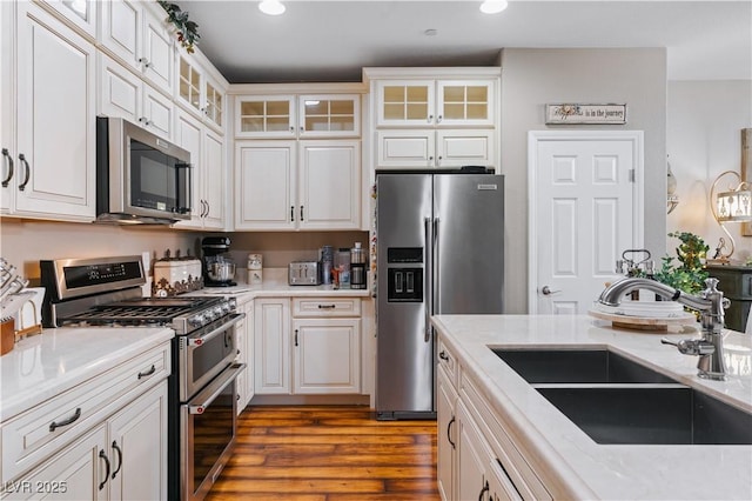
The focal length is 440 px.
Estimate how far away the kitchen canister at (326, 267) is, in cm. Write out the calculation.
Edges: (327, 245), (326, 284)
Real size ≈ 34.6 cm
Apparent size = √((327 − 326)² + (284 − 245)²) = 39 px
Depth = focal length × real size / apparent size = 440 × 34.6 / 39 = 390.4 cm
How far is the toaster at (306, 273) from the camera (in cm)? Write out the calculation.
Edges: (288, 273), (320, 273)
Real size ≈ 28.1 cm
Apparent size = 320 − 288 = 32 px
Depth = focal length × real size / apparent size = 440 × 28.1 / 32 = 386.4 cm
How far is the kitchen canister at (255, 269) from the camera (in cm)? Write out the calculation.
Edges: (254, 253), (254, 284)
Real size ≈ 27.7 cm
Apparent size = 284 − 253 = 31 px
Depth = focal length × real size / apparent size = 440 × 27.7 / 31 = 393.2 cm
